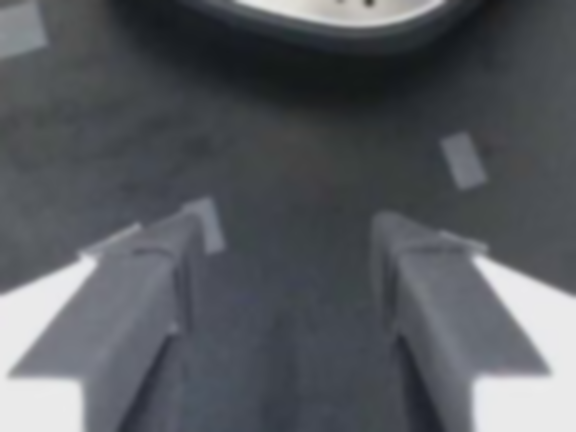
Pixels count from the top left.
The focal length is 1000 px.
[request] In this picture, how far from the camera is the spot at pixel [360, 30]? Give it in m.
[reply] 0.317 m
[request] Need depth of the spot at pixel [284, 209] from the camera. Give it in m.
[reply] 0.332 m
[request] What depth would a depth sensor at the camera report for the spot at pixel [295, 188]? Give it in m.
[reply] 0.335 m
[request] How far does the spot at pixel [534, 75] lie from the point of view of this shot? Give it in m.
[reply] 0.345 m
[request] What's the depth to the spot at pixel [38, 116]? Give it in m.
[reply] 0.344 m
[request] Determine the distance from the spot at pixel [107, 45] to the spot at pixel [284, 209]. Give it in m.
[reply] 0.087 m
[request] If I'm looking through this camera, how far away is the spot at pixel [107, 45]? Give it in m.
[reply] 0.353 m
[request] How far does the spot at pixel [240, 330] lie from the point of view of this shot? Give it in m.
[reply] 0.320 m
